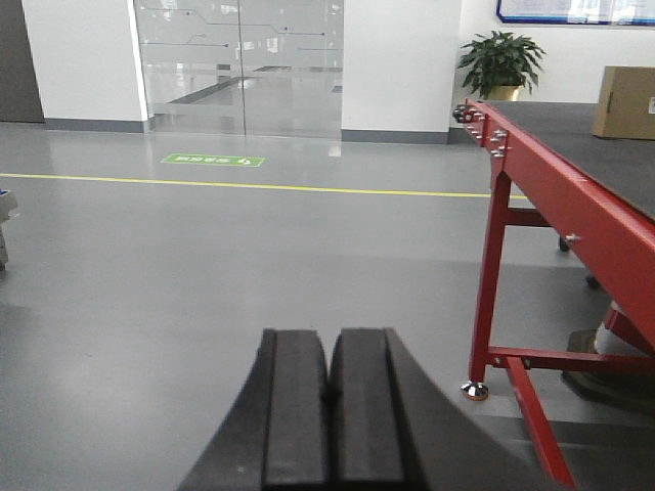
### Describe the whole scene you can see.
You are looking across a wide, mostly empty grey floor with a yellow line and a green marking on it. On the right is a red-framed conveyor with a dark top, with a cardboard box on it and a green plant visible beyond. White walls and glass panels are in the background, and dark gripper fingers are at the bottom of the view.

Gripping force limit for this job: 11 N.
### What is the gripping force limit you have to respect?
11 N

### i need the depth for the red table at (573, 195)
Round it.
About 0.8m.

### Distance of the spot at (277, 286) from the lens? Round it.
About 2.0m.

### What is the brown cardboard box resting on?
The dark top of the red-framed conveyor

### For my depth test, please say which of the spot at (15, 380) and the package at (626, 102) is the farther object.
The spot at (15, 380).

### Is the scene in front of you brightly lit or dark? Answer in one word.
Bright

